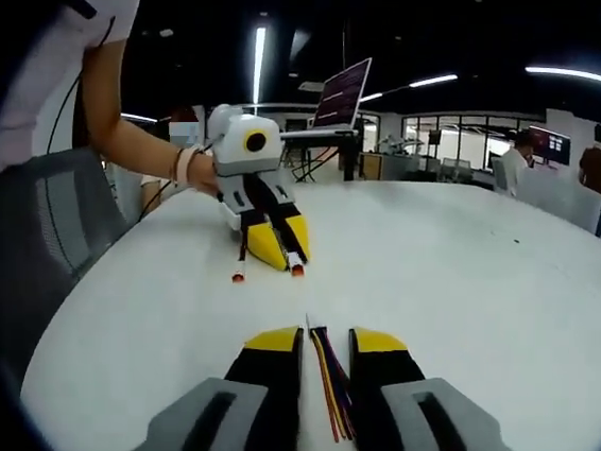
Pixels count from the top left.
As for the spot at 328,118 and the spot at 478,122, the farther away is the spot at 478,122.
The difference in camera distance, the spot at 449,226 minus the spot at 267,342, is 205 mm.
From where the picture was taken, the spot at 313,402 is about 80 mm away.
